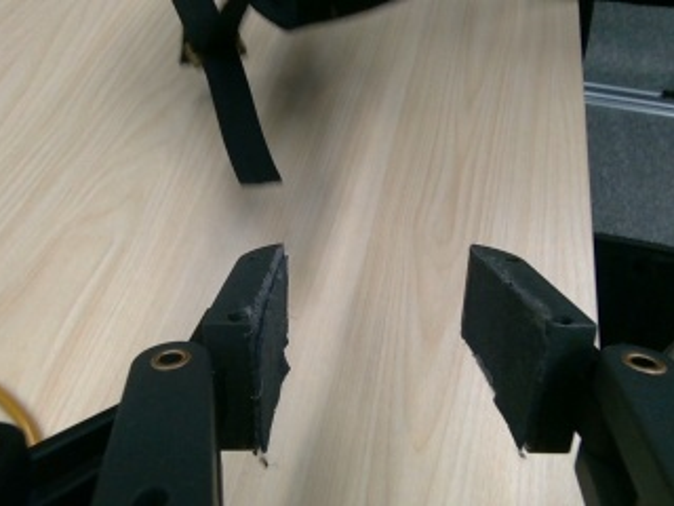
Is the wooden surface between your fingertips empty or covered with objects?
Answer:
The wooden surface between the fingertips is empty.
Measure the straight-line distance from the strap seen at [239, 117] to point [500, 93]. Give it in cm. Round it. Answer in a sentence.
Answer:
The distance from the strap seen at [239, 117] to point [500, 93] is 17 centimetres.
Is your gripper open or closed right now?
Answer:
It is open.
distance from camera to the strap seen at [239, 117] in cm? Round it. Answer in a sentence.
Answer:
From the lens, the strap seen at [239, 117] is about 18 centimetres away.
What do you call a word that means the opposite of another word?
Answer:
An antonym
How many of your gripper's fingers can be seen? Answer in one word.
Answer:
Two
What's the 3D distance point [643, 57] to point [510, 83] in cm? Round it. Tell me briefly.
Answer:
Straight-line distance, point [643, 57] to point [510, 83]: 145 centimetres.
